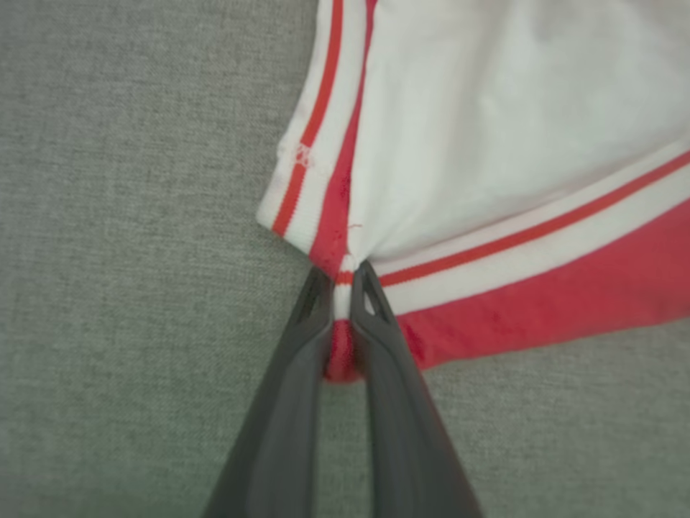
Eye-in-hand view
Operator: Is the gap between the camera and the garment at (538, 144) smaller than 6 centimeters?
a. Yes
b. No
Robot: b. No
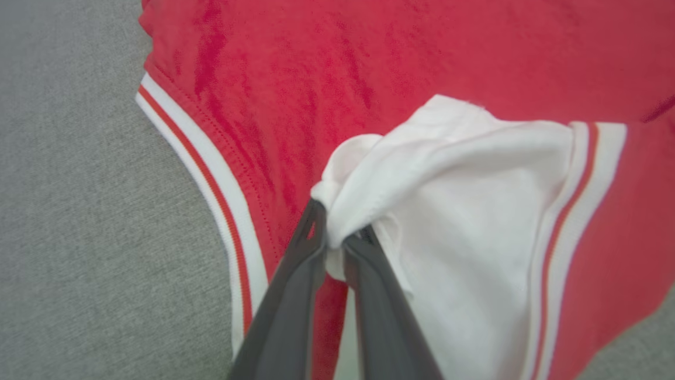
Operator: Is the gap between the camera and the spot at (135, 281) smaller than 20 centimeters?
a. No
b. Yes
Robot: b. Yes
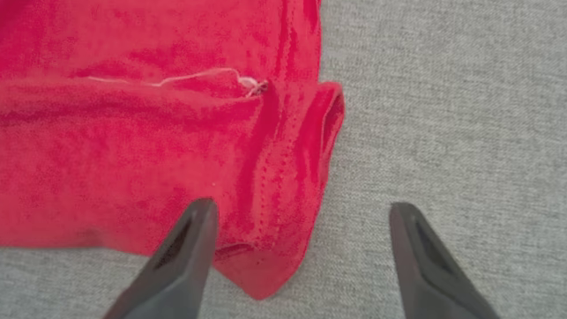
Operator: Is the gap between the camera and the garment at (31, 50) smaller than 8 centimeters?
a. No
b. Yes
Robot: a. No
